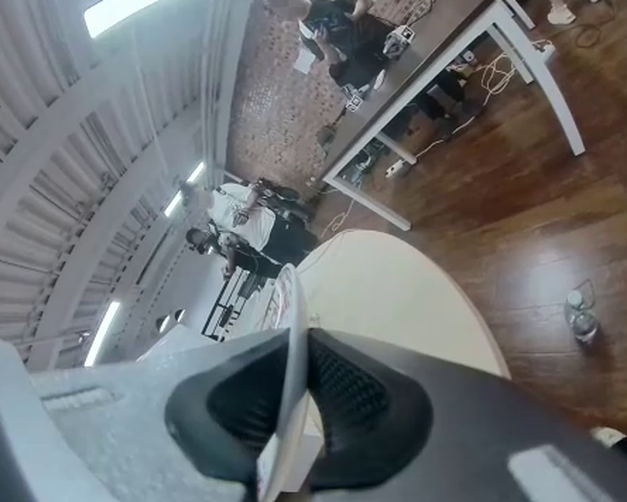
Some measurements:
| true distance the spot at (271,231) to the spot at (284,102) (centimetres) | 218.7 |
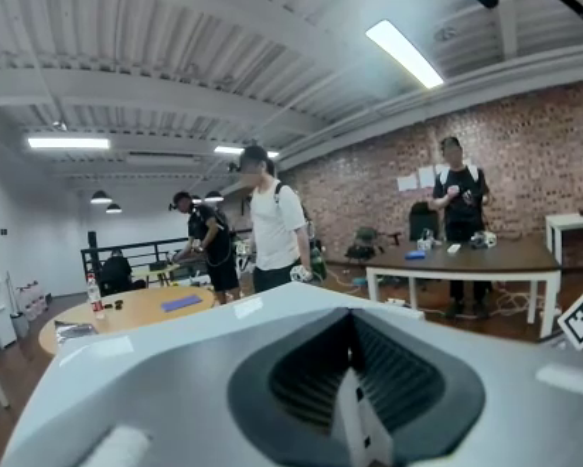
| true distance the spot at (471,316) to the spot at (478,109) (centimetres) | 247.9 |
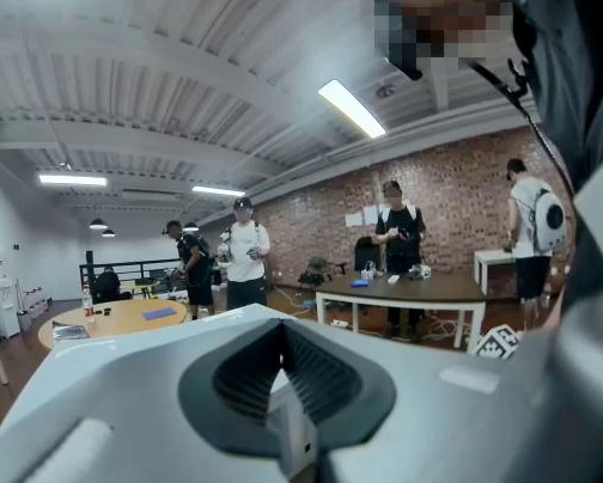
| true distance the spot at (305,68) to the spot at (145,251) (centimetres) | 521.6 |
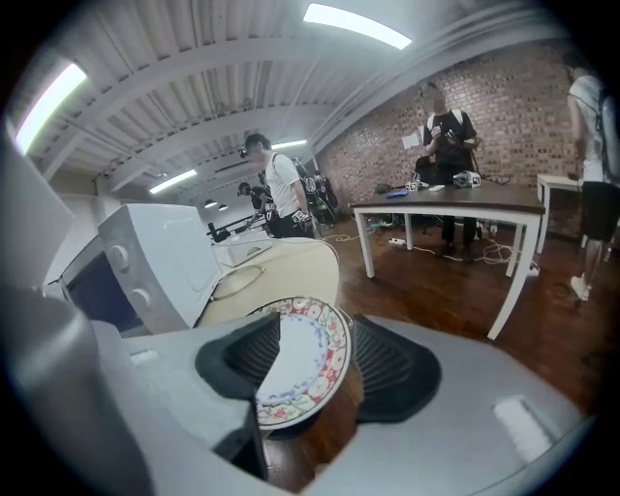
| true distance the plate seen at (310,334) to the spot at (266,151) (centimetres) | 137.0 |
